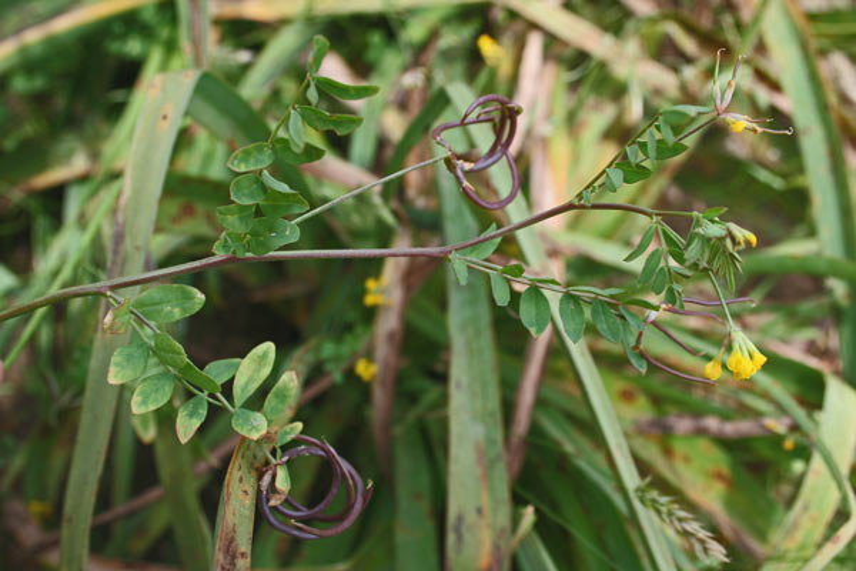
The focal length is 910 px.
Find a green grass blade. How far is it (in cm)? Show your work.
Location: (474, 413)
Edges: (442, 167), (482, 567)
Apparent size = sqrt((482 - 442)^2 + (567 - 167)^2) = 402 px
Real size: about 12.3 cm
Distance = focal length * real size / apparent size = 910 * 12.3 / 402 = 27.8 cm
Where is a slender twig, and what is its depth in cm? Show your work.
Location: (365, 189)
Edges: (293, 220), (447, 154)
Apparent size = sqrt((447 - 293)^2 + (220 - 154)^2) = 168 px
Real size: about 3.6 cm
Distance = focal length * real size / apparent size = 910 * 3.6 / 168 = 19.5 cm
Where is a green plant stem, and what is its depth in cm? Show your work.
Location: (532, 281)
Edges: (461, 259), (624, 304)
Apparent size = sqrt((624 - 461)^2 + (304 - 259)^2) = 169 px
Real size: about 3.8 cm
Distance = focal length * real size / apparent size = 910 * 3.8 / 169 = 20.5 cm
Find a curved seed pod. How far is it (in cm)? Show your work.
Location: (494, 152)
Edges: (480, 206), (490, 94)
Apparent size = sqrt((490 - 480)^2 + (206 - 94)^2) = 112 px
Real size: about 2.6 cm
Distance = focal length * real size / apparent size = 910 * 2.6 / 112 = 21.1 cm
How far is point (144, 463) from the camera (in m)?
0.38
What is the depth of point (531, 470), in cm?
33.1
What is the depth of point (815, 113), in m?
0.37
